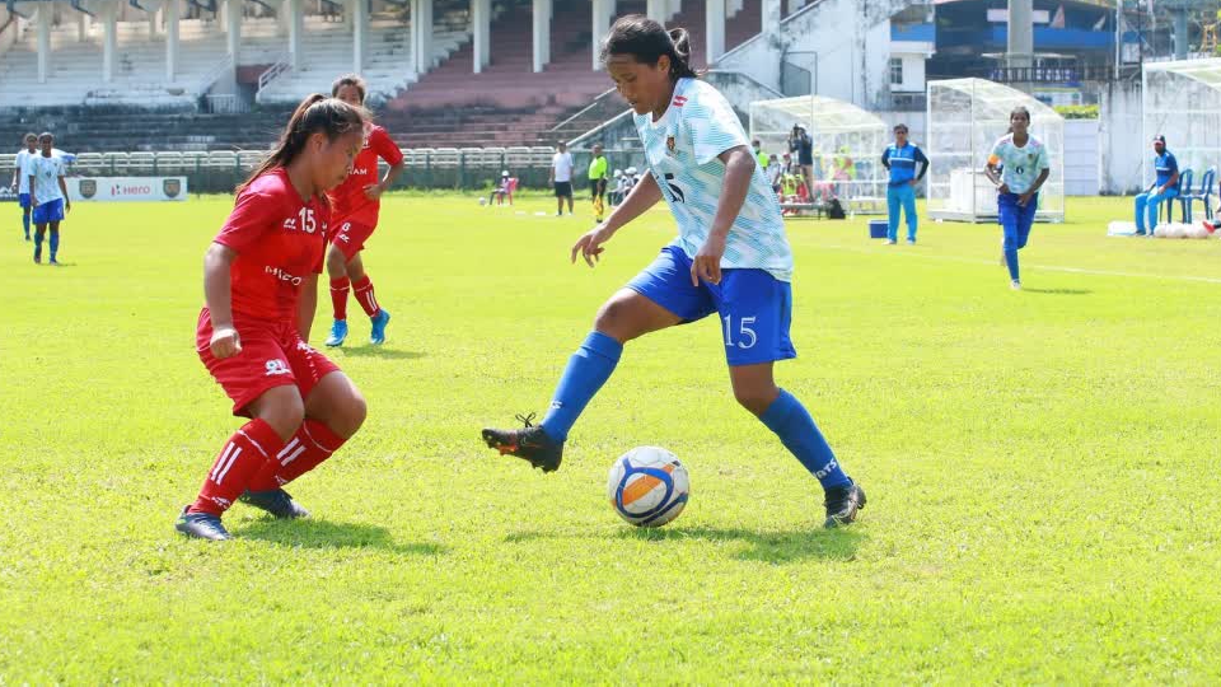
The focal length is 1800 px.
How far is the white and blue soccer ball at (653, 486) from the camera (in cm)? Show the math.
Endpoints: (607, 486), (690, 486)
Physical span ≈ 30.1 cm
Span in pixels = 690 − 607 = 83 px
Distance from the camera = focal length × physical span / span in pixels = 1800 × 30.1 / 83 = 652.8 cm
